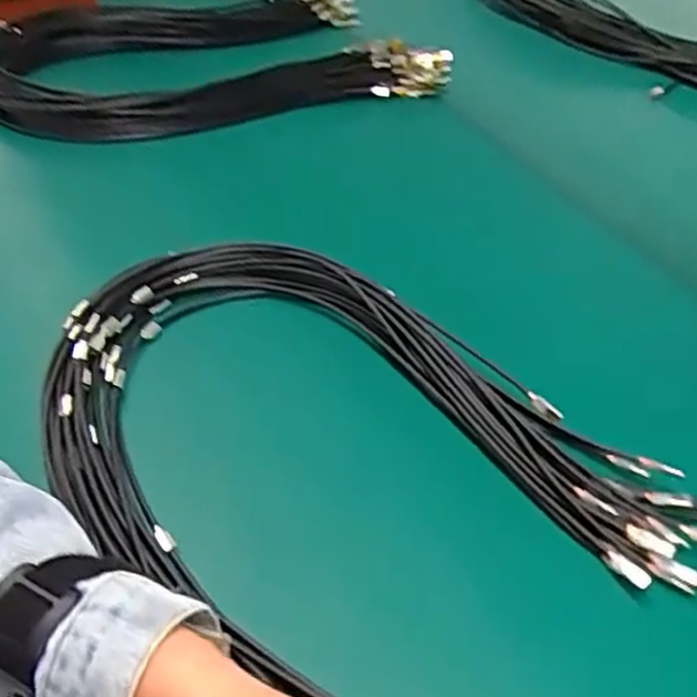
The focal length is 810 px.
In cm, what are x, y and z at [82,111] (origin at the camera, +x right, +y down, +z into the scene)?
(-25.9, -23.1, 77.5)

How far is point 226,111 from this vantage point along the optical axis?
802mm

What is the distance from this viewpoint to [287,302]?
0.595 meters

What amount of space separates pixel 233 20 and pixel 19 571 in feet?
2.596

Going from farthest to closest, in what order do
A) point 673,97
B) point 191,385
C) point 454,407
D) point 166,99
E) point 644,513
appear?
point 673,97, point 166,99, point 191,385, point 454,407, point 644,513

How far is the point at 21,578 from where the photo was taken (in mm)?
330

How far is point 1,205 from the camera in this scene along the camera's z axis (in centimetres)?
81.2

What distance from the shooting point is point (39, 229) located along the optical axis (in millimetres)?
810

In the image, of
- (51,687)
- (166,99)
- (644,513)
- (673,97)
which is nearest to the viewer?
(51,687)

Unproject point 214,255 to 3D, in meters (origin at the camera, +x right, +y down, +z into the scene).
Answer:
(-0.101, -0.070, 0.601)

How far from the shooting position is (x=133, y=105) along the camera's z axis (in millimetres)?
779

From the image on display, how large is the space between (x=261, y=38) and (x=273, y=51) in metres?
0.051

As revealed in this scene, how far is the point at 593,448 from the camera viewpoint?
49.7 cm

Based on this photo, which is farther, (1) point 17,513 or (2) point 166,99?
(2) point 166,99

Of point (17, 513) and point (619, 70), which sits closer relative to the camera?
point (17, 513)

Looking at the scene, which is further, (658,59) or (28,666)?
(658,59)

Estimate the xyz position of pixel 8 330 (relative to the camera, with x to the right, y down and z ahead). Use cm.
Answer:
(-35.6, -1.9, 83.7)

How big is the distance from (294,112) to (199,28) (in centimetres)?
18.7

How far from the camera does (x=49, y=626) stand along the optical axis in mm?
315

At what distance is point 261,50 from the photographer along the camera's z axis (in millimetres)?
923

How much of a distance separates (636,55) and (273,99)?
18.20 inches

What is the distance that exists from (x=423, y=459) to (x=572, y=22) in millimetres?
740

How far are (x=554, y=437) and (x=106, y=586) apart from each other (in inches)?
11.51
